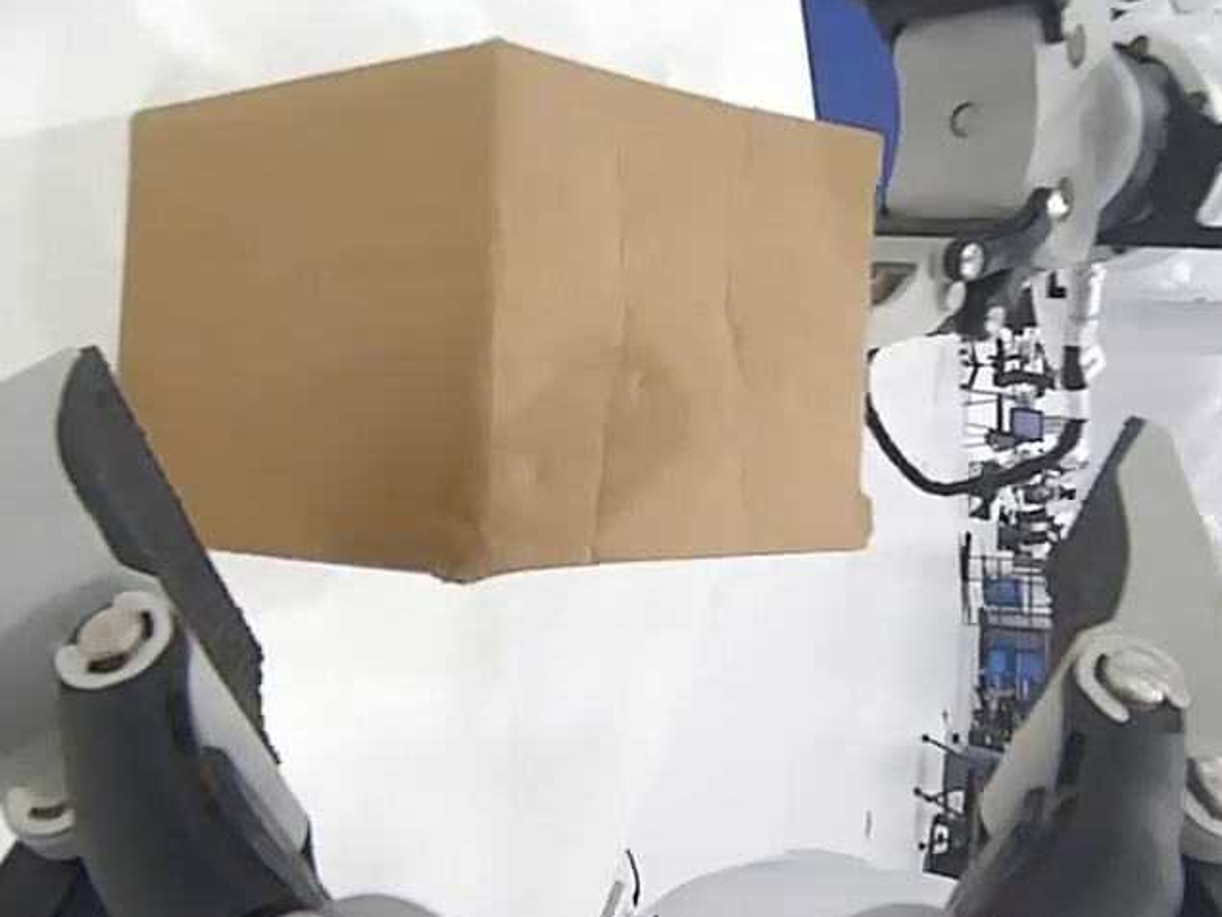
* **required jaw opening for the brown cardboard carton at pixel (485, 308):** 78 mm
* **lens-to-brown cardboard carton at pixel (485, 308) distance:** 137 mm
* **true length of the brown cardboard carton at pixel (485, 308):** 140 mm
